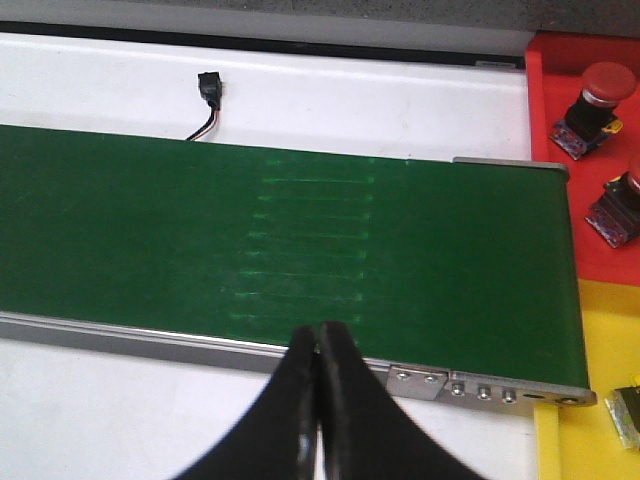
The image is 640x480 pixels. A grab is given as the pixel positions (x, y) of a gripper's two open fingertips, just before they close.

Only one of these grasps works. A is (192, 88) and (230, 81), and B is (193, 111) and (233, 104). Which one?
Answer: A

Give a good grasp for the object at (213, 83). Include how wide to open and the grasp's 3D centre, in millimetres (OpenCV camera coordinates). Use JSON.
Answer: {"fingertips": [[191, 96], [232, 90]], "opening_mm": 41, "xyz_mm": [-104, -133, 487]}

